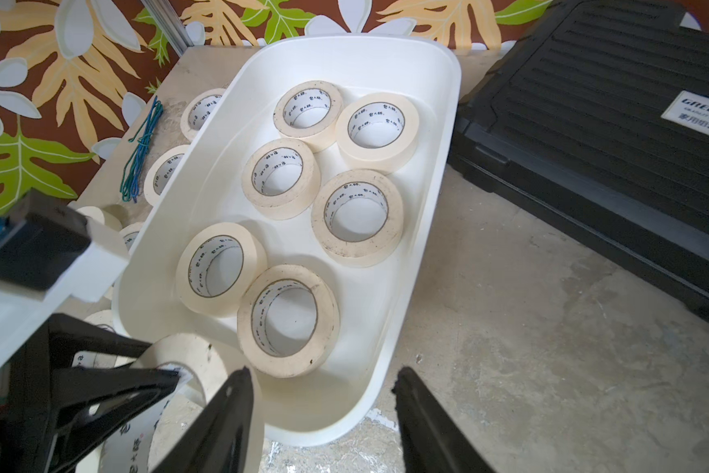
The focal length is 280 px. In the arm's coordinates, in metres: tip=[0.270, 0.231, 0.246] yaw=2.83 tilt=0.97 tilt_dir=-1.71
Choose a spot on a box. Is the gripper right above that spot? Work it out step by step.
Box: pixel (444, 123)
Where the gripper would land: (365, 385)
Offset right in the picture ≈ 0.103 m
Offset up in the picture ≈ 0.239 m
Picture right, in the arm's axes = (cos(yaw), sin(yaw)) = (cos(2.83), sin(2.83)) = (-0.952, 0.307)
Picture up, in the arm's axes = (-sin(yaw), cos(yaw)) = (-0.307, -0.952)
Move = offset right × picture right + offset up × picture up = 0.103 × (-0.952, 0.307) + 0.239 × (-0.307, -0.952) = (-0.171, -0.196) m
Goal = tip + move = (0.270, 0.231) + (-0.171, -0.196) = (0.099, 0.035) m
Length of the move = √((-0.171)² + (-0.196)²) = 0.260 m
Lined up (within 0.02 m)? 0.260 ≥ 0.02, so no
